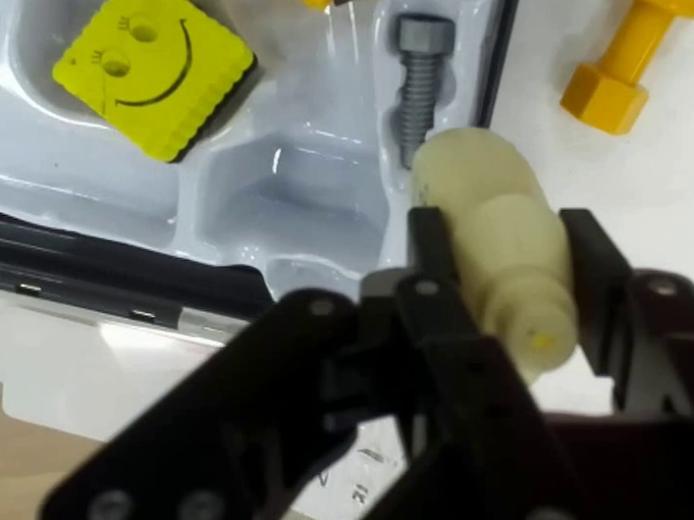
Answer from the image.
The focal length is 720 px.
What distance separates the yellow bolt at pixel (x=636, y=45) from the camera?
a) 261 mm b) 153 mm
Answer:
a) 261 mm
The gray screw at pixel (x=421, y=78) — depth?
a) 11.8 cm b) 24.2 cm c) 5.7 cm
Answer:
b) 24.2 cm
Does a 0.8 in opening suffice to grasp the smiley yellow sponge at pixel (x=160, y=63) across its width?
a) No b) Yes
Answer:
a) No
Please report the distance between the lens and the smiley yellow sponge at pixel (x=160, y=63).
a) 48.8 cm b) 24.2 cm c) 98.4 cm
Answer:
b) 24.2 cm
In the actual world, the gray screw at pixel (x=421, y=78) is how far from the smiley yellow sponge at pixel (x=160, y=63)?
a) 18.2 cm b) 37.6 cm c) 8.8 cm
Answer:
c) 8.8 cm
